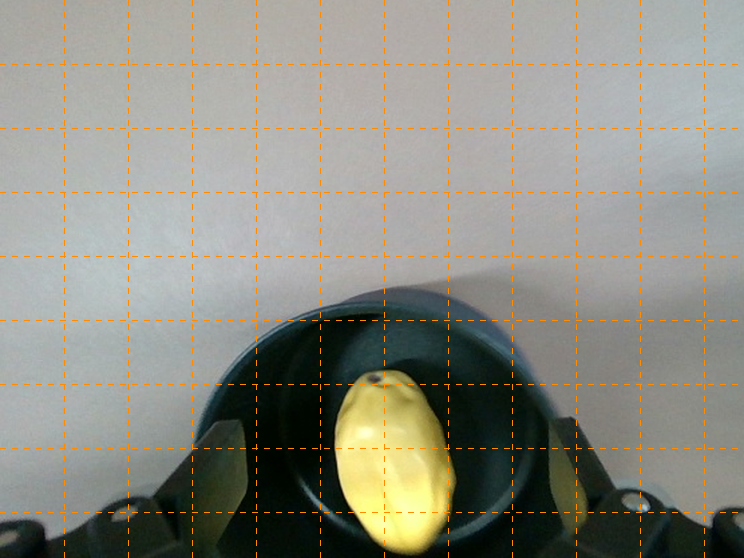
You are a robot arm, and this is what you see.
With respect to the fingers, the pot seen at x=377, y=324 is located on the left.
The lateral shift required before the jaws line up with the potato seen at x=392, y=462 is 0.7 cm left.
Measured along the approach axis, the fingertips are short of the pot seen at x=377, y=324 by 14.1 cm.
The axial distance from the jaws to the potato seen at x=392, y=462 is 8.0 cm.
